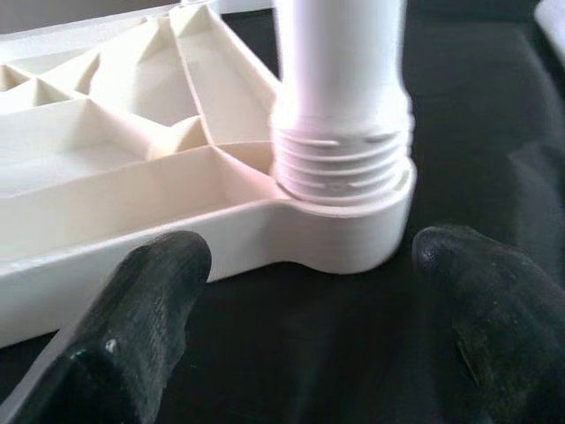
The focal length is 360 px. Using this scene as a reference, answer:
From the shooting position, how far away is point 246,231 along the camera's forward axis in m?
0.12

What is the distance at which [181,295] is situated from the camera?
0.08m

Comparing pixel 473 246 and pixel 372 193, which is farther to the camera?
pixel 372 193

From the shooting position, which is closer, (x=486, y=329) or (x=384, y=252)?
(x=486, y=329)

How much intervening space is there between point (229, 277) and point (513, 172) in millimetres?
145

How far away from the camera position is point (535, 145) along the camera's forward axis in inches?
7.54

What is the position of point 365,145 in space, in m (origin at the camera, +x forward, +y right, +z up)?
(0.103, 0.024, 0.018)

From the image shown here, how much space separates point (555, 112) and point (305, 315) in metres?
0.21

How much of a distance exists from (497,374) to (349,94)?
74 millimetres

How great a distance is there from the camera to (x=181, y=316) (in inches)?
3.00

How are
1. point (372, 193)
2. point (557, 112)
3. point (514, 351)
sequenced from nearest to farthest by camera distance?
1. point (514, 351)
2. point (372, 193)
3. point (557, 112)

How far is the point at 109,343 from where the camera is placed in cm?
5.4

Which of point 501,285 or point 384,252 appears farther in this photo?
point 384,252

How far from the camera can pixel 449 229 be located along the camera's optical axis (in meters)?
0.09

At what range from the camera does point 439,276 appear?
0.279 feet

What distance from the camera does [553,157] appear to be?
179mm

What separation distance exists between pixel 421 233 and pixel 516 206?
82 mm

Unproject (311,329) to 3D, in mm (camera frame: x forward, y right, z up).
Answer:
(117, 9, -40)

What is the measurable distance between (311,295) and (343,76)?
73 millimetres

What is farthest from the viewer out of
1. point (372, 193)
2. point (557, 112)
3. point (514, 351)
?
point (557, 112)

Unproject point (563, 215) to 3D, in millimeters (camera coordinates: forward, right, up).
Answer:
(143, 113, -4)

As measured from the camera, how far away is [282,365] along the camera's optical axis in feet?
0.35
